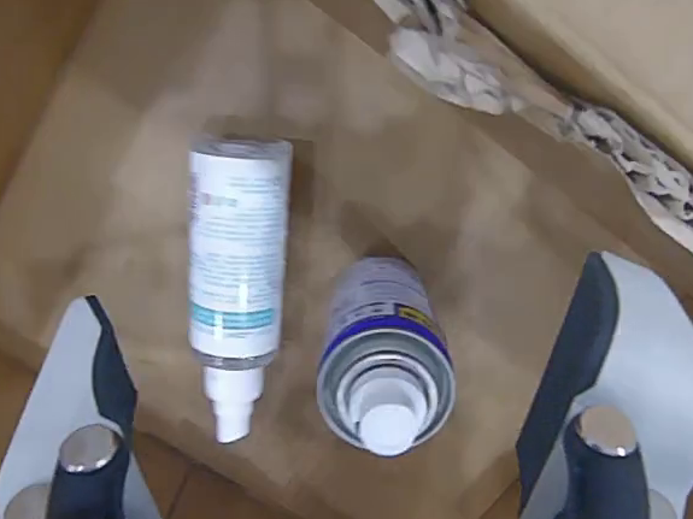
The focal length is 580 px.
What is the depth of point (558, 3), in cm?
9.6
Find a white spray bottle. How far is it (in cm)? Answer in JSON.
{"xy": [235, 249], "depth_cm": 22.9}
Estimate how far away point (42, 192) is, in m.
0.256
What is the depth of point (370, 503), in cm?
30.9
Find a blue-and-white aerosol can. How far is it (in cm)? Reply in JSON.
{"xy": [382, 358], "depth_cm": 17.8}
